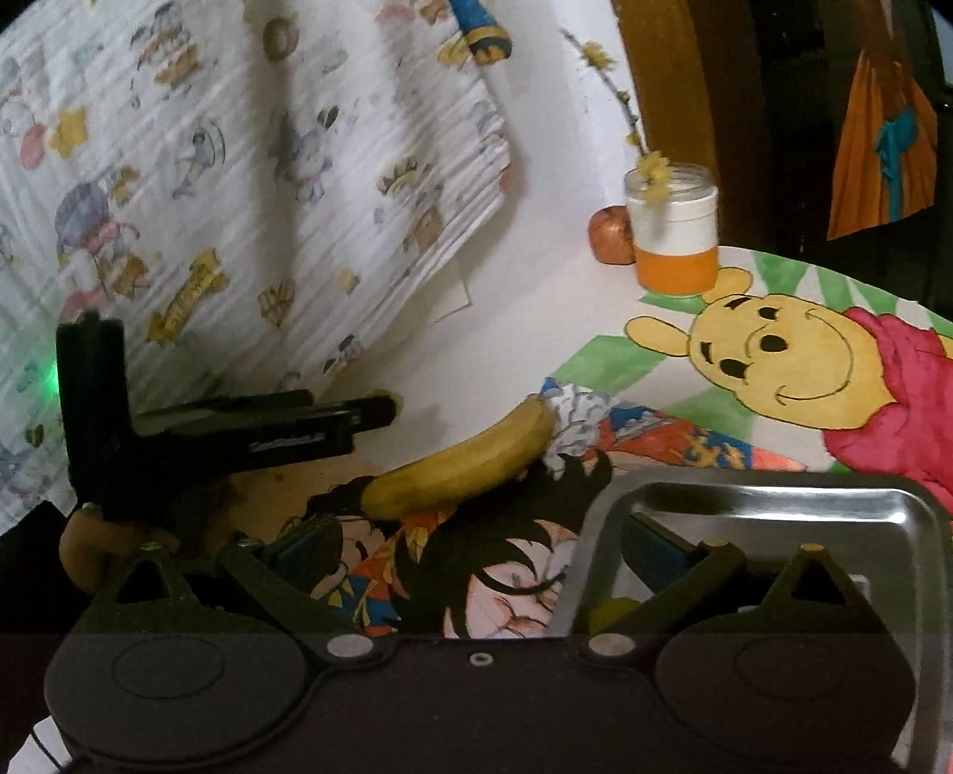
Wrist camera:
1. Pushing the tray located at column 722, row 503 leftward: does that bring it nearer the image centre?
Yes
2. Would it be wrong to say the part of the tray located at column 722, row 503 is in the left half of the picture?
Yes
